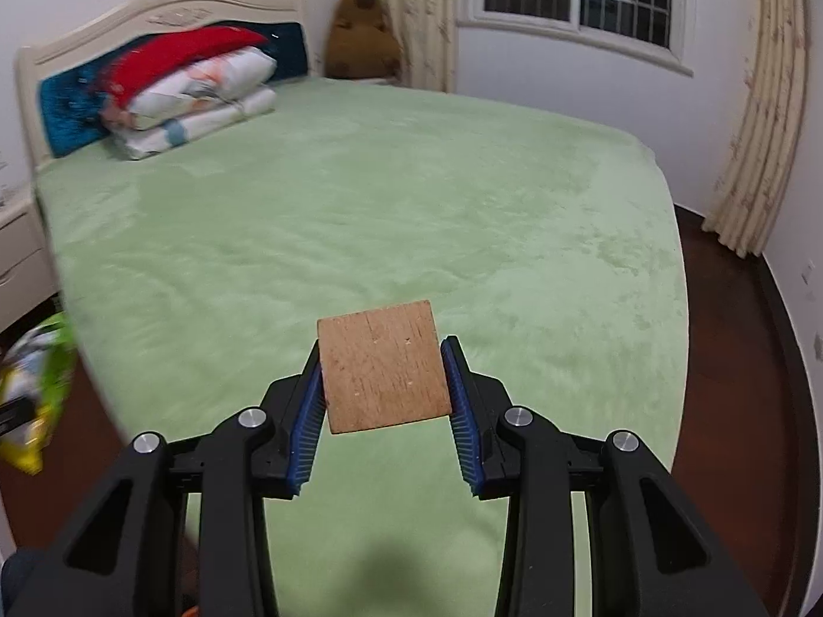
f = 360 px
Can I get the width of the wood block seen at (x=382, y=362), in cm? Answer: 3.3 cm
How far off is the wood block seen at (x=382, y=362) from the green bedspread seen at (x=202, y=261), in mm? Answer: 483 mm
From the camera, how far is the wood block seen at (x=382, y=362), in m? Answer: 0.097 m
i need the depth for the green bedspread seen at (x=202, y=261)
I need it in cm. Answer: 49.4 cm
